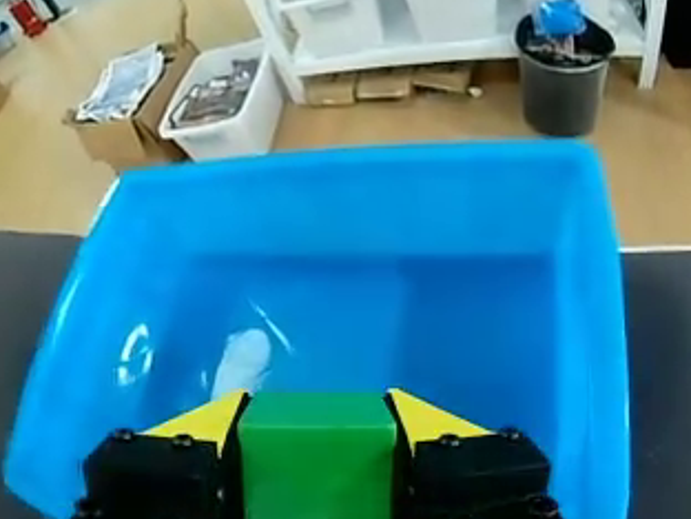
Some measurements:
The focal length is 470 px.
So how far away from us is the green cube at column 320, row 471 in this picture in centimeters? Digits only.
9
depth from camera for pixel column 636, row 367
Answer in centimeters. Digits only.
17
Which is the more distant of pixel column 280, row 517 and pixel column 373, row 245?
pixel column 373, row 245
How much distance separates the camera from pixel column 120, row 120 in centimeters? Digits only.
128
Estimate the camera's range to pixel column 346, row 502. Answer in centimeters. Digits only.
9
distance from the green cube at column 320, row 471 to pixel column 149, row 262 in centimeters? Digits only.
19
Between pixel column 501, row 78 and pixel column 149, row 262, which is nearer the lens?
pixel column 149, row 262
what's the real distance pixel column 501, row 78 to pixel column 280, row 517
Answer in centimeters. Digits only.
140
